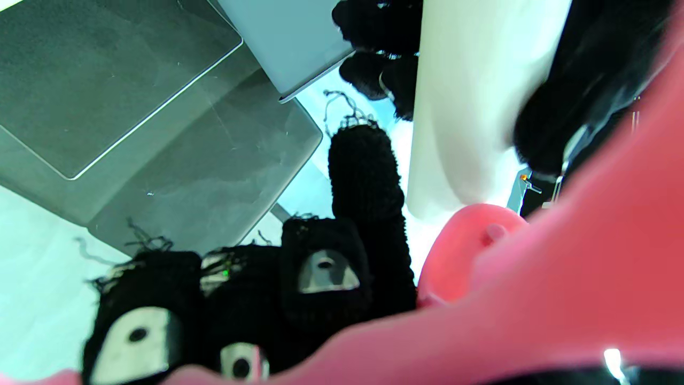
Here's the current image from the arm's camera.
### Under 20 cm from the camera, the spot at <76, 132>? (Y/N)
N.

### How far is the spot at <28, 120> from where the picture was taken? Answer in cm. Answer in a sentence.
The camera is 34 cm from the spot at <28, 120>.

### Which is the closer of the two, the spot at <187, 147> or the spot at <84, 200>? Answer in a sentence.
The spot at <84, 200> is closer to the camera.

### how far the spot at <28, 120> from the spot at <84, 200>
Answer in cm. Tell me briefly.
Looks like 11 cm.

